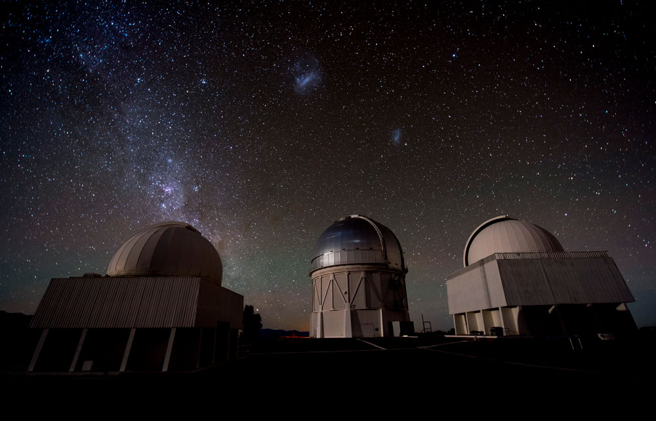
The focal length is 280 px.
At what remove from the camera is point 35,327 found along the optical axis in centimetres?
1103

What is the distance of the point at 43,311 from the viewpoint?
1123 centimetres

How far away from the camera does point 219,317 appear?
12.9 metres

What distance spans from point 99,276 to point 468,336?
2318cm

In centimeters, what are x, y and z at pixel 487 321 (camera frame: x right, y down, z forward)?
(1233, 862, 2136)

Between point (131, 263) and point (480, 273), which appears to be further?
point (480, 273)

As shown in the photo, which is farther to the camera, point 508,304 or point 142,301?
point 508,304

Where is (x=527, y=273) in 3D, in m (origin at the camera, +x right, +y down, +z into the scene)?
(13.92, 4.43, 19.27)

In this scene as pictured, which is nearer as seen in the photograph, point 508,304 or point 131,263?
point 131,263

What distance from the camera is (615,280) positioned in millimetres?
18891

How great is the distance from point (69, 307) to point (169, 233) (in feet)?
15.7

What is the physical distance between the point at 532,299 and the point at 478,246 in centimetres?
789

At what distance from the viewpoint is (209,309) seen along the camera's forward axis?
39.5 feet

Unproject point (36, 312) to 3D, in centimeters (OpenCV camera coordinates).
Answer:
(-1188, 416, 1123)

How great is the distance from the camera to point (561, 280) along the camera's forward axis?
1903 cm

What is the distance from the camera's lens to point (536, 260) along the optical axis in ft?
64.3

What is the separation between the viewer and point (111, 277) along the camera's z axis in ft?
39.5

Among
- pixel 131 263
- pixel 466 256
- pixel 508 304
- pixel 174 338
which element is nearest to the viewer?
pixel 174 338

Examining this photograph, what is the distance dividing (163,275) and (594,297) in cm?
2652

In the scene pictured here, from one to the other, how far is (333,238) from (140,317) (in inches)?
849

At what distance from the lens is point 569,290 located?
738 inches

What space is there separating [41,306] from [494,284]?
993 inches

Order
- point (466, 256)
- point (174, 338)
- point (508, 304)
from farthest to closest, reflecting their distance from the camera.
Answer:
point (466, 256) > point (508, 304) > point (174, 338)
